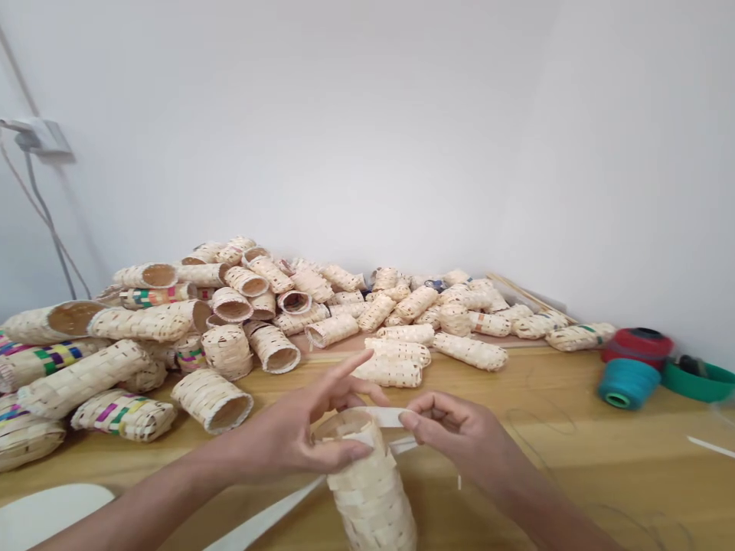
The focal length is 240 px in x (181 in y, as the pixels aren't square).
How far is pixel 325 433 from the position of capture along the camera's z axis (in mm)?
215

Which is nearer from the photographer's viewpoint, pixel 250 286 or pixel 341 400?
pixel 341 400

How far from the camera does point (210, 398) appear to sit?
291mm

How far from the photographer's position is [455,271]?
2.281 ft

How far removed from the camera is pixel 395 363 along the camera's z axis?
38.0 cm

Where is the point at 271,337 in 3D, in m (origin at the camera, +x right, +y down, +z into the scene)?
(-0.178, 0.152, 0.431)

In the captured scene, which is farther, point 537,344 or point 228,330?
point 537,344

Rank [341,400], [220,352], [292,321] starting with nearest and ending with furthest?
[341,400], [220,352], [292,321]

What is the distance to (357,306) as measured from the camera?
589 millimetres

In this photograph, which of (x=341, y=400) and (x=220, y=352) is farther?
(x=220, y=352)

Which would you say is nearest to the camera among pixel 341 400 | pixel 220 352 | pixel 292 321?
pixel 341 400

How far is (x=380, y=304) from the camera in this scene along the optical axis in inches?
21.92

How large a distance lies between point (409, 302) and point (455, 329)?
4.50 inches

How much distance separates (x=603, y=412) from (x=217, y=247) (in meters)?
0.801

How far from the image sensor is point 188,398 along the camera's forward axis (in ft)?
0.976

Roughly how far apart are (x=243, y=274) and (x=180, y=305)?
12.9cm

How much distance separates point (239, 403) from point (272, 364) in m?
0.100

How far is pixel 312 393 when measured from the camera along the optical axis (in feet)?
0.622

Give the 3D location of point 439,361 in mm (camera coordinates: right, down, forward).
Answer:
(133, 215, 465)

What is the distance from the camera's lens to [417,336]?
48.5cm

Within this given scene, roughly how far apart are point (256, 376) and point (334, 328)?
0.582 feet

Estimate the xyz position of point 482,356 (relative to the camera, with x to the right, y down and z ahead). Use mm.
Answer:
(193, 183, 425)

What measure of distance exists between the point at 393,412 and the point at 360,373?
16.1 cm
